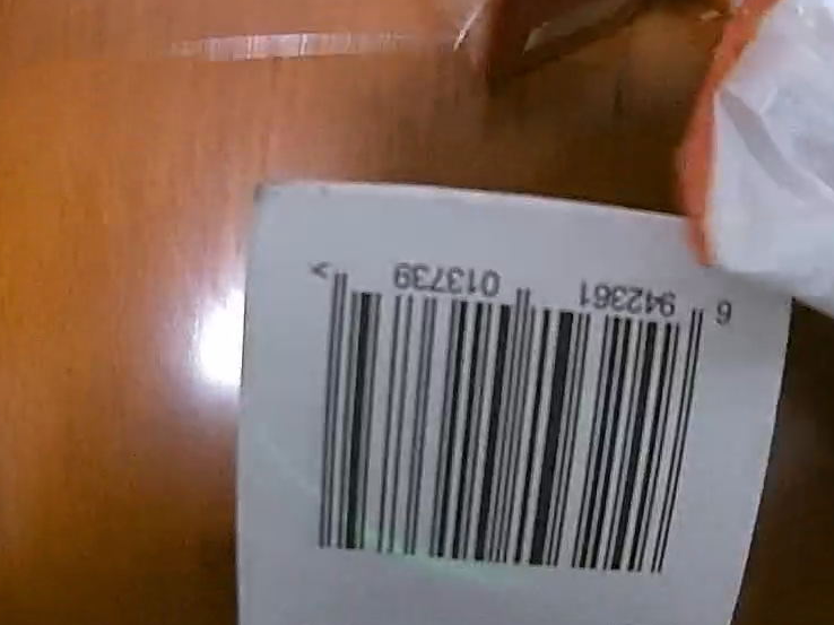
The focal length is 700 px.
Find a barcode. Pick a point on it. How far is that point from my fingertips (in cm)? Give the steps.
Where the fingertips would meet: pixel (442, 587), depth ≈ 13.1 cm
Barcode: pixel (498, 505), depth ≈ 7.0 cm
Ahead = object depth - fingertip depth = 7.0 - 13.1 = -6.1 cm
Right of the fingertips ≈ 0.6 cm
Down from the fingertips ≈ -2.5 cm
Total distance = sqrt(ahead^2 + right^2 + down^2) = sqrt((-6.1)^2 + 0.6^2 + (-2.5)^2) = 6.6 cm
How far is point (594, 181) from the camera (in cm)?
13.4
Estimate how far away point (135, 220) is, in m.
0.133
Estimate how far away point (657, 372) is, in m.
0.067
